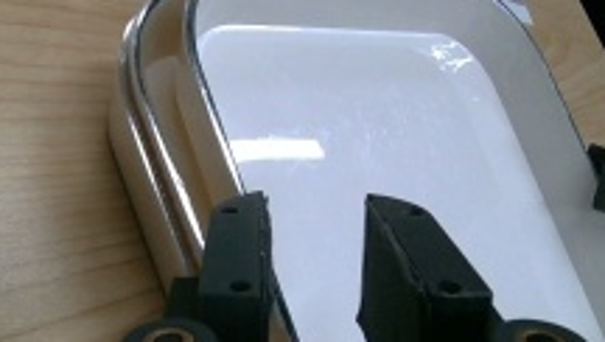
Distance of point (63, 172) from camera < 0.21 m? Yes or no?
=> Yes
Distance of point (365, 93) from camera < 0.11 m? Yes or no?
=> No
Distance of point (292, 77) from camera < 0.4 m? Yes or no?
=> Yes
Distance of point (127, 236) from camera < 0.096 m? Yes or no?
=> No
Distance of point (432, 96) from camera < 0.1 m? Yes or no?
=> No
